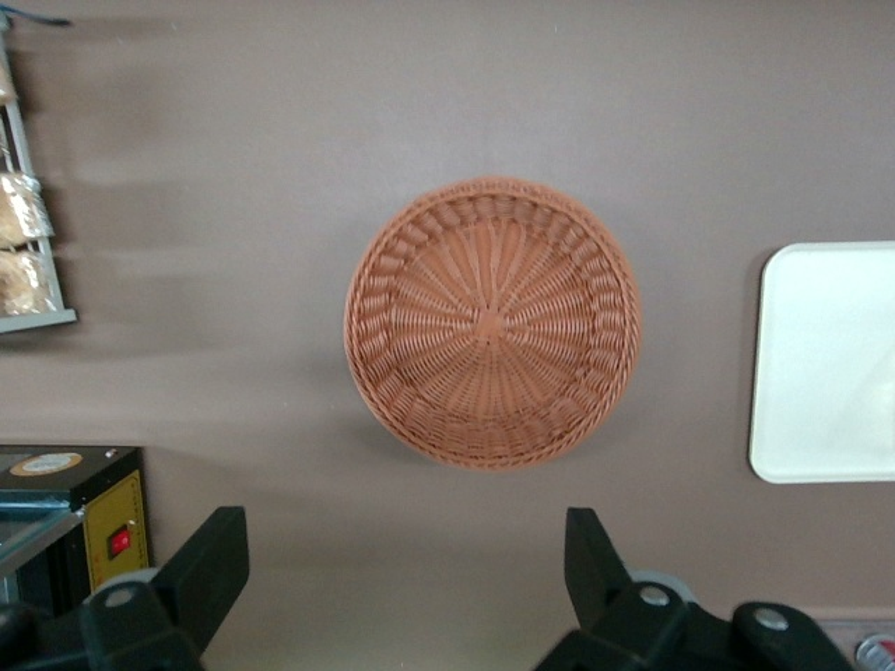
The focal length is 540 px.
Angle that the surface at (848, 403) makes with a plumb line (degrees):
90 degrees
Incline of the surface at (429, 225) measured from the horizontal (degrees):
50 degrees
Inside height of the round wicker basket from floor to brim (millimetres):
46 mm
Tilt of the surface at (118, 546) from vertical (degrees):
3 degrees
